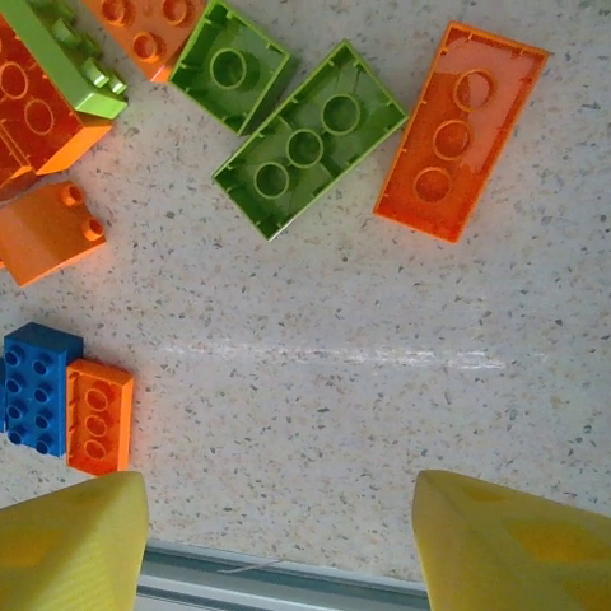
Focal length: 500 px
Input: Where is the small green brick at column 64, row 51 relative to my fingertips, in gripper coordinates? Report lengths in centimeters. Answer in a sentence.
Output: The fingertips will meet the small green brick at column 64, row 51 after a gripper-frame move of 7.3 centimeters to the left, 7.7 centimeters up and 12.3 centimeters forward.
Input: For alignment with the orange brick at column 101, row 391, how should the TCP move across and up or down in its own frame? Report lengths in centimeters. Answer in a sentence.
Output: The alignment correction needed for the orange brick at column 101, row 391 in gripper coordinates is 8.5 centimeters to the left and 7.1 centimeters down.
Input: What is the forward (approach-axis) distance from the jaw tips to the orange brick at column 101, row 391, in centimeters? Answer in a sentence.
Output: To be level with the orange brick at column 101, row 391, the gripper must still advance 13.2 centimeters.
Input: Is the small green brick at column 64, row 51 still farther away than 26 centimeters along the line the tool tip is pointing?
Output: nope
